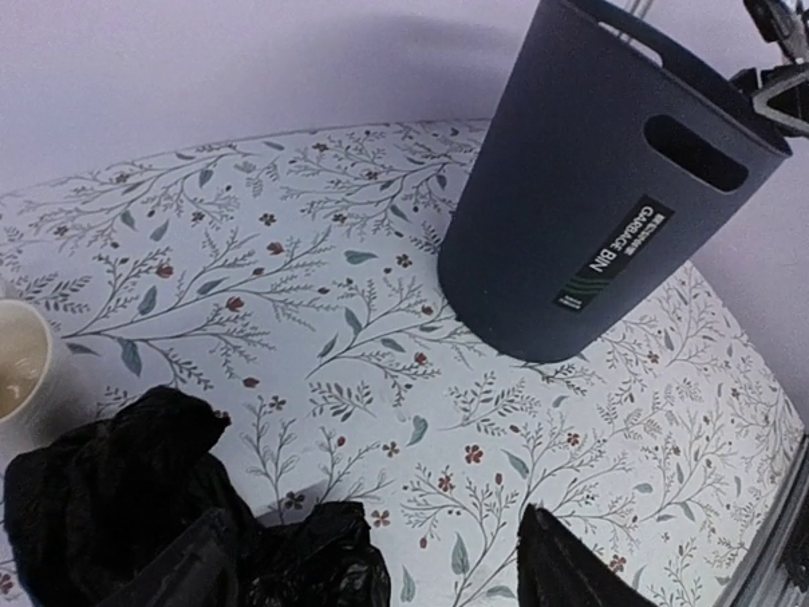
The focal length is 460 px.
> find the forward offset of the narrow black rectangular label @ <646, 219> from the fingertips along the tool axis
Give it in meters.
It's 0.187 meters.
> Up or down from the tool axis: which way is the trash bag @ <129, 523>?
In the gripper's frame, pointing straight at the trash bag @ <129, 523> requires the gripper to move down.
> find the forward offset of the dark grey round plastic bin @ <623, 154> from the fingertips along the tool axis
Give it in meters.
It's 0.184 meters.
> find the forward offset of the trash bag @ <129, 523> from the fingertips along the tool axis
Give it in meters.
It's 0.047 meters.
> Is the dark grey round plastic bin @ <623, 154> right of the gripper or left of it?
Going by the photo, right.
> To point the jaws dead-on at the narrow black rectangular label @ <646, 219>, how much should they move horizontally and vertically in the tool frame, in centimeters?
Move the gripper 16.9 centimeters to the right and 2.7 centimeters up.
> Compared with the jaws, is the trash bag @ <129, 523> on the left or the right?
The trash bag @ <129, 523>? left.
